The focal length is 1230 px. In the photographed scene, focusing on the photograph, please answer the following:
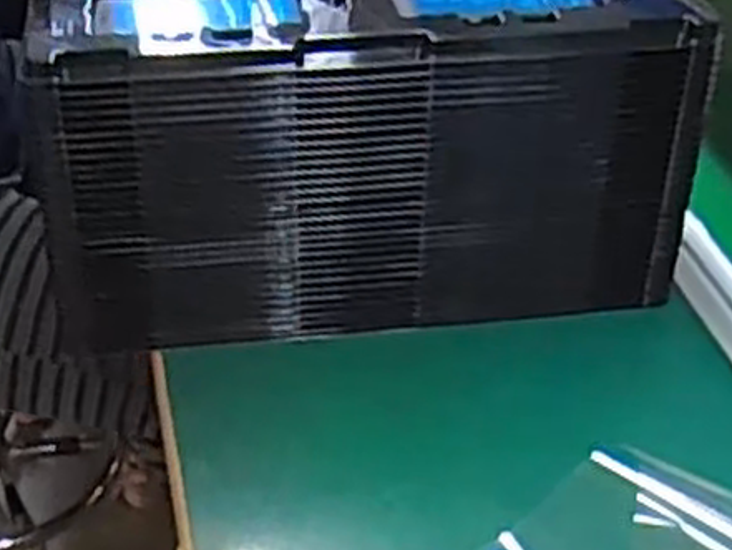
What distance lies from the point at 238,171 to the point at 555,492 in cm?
21.6

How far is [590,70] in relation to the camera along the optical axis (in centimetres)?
60.8

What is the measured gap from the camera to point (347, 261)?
0.649m

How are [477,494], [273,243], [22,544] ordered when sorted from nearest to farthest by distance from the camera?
[477,494] → [273,243] → [22,544]

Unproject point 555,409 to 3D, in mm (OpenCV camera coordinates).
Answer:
(91, 65, 600)

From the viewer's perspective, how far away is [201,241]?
61.8 centimetres

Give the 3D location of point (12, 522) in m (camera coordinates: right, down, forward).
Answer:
(-0.393, 0.275, 1.365)

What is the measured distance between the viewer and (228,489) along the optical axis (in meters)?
0.578

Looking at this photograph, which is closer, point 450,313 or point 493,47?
point 493,47

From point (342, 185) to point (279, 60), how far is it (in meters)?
0.075

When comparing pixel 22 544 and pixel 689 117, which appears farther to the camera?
pixel 22 544

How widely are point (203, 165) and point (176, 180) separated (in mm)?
15

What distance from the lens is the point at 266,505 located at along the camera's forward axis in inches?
22.53

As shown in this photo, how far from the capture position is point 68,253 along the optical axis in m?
0.610

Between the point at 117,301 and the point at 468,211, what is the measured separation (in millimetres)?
189

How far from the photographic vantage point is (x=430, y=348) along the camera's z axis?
0.637m

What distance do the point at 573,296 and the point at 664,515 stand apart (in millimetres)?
149

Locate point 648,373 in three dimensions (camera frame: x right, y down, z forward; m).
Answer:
(0.144, 0.050, 0.636)

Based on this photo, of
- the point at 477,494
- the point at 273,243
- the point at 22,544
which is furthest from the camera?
the point at 22,544

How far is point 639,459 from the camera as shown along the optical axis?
589 millimetres

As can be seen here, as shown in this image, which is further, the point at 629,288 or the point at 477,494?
the point at 629,288

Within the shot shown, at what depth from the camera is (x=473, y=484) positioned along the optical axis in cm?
57.7

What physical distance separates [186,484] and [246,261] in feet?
0.396
